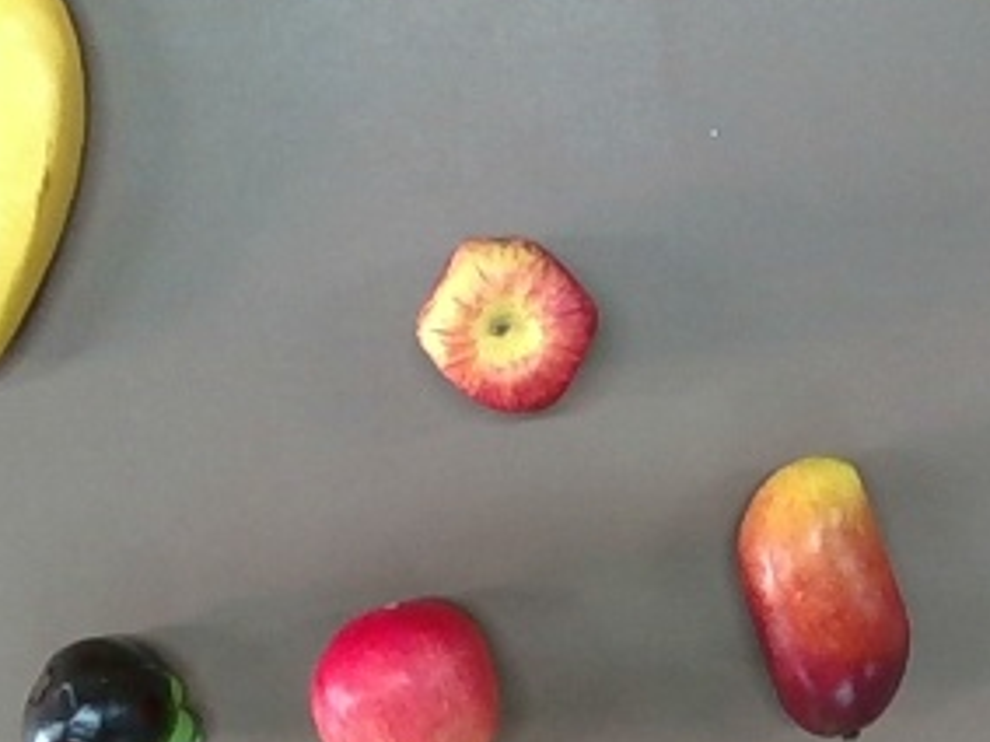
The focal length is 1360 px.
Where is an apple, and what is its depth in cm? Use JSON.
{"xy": [505, 327], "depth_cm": 51.9}
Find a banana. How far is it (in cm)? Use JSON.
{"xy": [15, 22], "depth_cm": 51.9}
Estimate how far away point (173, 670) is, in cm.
60.6
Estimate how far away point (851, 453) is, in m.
0.599
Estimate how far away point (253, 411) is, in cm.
58.3
